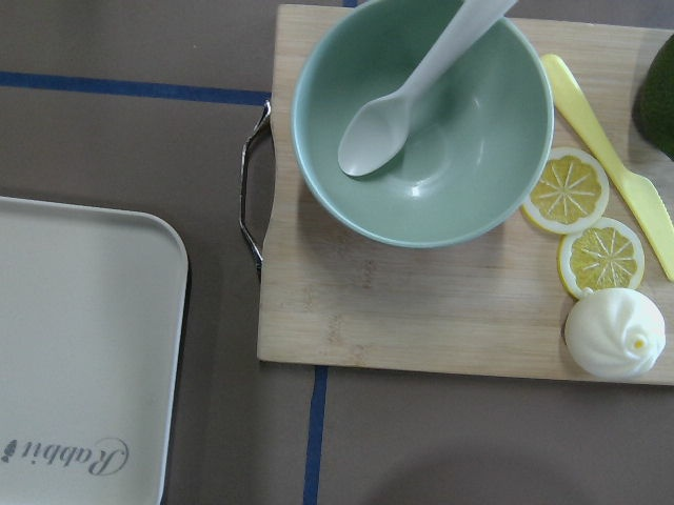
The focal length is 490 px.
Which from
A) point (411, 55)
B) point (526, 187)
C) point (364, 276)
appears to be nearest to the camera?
point (526, 187)

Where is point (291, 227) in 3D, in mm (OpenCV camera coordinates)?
(-31, -15, 324)

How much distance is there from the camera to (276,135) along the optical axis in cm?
32.4

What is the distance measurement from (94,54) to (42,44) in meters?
0.037

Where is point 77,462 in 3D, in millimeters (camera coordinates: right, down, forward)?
(-178, 145, 331)

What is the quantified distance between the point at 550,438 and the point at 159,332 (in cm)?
27.6

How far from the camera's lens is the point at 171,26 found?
0.335 meters

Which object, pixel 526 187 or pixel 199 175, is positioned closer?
pixel 526 187

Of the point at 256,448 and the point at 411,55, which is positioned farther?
the point at 256,448

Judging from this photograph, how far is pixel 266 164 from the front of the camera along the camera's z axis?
333 mm

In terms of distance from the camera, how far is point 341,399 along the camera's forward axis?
0.332m

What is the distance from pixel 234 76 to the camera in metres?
0.335

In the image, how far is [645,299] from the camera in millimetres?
306

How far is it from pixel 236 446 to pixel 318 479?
6.0 centimetres

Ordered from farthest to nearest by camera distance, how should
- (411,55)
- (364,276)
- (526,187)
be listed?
(364,276) > (411,55) > (526,187)

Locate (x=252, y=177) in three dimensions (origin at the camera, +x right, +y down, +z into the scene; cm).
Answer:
(-5.9, -5.0, 33.3)

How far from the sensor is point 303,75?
0.258 meters

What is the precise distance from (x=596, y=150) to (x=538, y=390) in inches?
6.60

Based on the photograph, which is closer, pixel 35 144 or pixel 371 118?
pixel 371 118

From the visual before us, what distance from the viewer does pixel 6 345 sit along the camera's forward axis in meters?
0.332

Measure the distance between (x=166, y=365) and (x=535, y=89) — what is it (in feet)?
0.939

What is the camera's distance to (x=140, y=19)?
335mm

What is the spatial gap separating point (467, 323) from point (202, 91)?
23.9 cm
